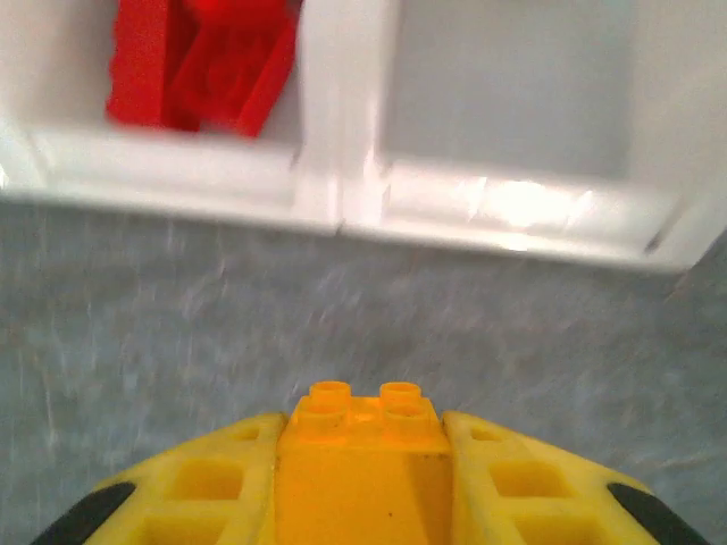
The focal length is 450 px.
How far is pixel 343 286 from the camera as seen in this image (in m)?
0.183

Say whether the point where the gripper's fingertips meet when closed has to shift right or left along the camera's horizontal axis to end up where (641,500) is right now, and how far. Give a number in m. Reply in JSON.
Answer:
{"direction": "right", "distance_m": 0.037}

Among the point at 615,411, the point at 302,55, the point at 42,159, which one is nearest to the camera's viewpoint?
the point at 302,55

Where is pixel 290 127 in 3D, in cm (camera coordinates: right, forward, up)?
(-3.3, 18.8, 6.0)

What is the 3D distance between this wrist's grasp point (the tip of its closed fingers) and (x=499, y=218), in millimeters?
84

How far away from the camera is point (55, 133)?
0.470ft

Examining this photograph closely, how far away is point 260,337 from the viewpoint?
0.182m

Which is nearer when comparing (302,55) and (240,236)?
(302,55)

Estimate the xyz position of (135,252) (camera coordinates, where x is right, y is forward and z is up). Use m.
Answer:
(-0.099, 0.189, 0.007)

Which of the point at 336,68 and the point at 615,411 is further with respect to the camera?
the point at 615,411

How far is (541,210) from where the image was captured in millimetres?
141

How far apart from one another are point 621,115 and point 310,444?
18.1 centimetres

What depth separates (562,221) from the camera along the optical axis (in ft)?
0.467

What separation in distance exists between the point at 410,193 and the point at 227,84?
0.277ft

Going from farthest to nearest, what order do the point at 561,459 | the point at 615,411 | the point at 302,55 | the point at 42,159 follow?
the point at 615,411 → the point at 42,159 → the point at 302,55 → the point at 561,459

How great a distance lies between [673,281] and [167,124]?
0.672 ft

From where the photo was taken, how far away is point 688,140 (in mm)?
140

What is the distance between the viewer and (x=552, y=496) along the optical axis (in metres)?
0.066

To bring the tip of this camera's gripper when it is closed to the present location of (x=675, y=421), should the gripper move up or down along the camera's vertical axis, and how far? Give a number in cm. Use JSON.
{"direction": "down", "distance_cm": 2.4}

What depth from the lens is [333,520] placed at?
78mm

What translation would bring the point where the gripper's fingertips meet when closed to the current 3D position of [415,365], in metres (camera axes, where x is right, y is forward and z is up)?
(0.018, 0.084, -0.003)

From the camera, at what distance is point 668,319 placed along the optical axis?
0.174m

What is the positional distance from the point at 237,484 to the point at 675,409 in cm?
17.3

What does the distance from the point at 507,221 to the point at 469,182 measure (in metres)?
0.020

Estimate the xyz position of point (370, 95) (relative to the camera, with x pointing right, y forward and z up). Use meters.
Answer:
(0.001, 0.119, 0.047)

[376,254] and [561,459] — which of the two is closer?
[561,459]

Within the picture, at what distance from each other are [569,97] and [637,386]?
0.395ft
